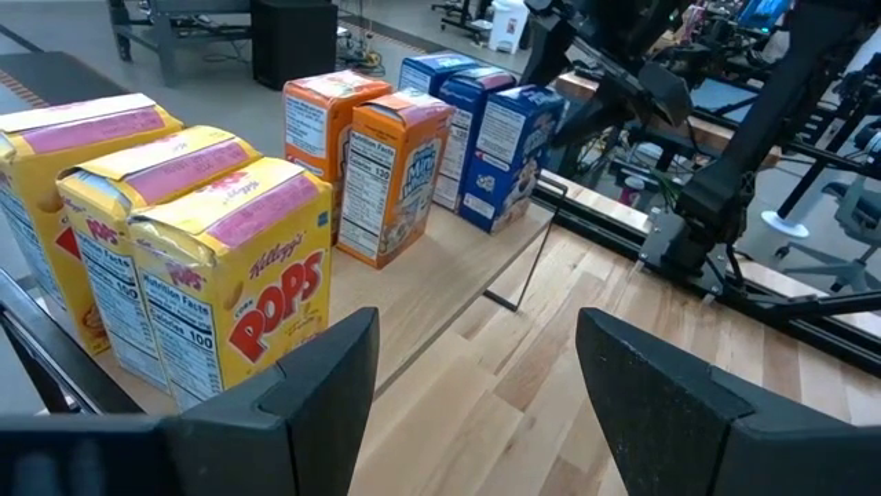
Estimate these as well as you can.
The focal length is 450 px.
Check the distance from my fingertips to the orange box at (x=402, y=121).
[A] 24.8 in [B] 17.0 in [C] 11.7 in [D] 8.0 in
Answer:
[D]
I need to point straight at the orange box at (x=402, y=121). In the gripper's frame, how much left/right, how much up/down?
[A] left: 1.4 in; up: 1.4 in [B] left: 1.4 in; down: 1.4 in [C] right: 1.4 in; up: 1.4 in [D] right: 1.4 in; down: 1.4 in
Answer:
[A]
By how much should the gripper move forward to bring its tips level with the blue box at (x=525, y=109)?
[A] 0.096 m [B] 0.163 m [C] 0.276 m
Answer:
[C]
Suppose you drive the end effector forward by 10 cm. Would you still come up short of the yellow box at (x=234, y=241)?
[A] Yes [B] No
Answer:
[B]
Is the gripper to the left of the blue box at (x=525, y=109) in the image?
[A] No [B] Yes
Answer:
[B]
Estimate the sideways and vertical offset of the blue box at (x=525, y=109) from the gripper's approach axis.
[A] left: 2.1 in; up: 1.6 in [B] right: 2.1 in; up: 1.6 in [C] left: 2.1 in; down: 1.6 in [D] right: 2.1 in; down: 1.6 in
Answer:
[B]
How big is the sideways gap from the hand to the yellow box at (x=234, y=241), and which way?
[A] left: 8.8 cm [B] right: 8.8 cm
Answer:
[A]
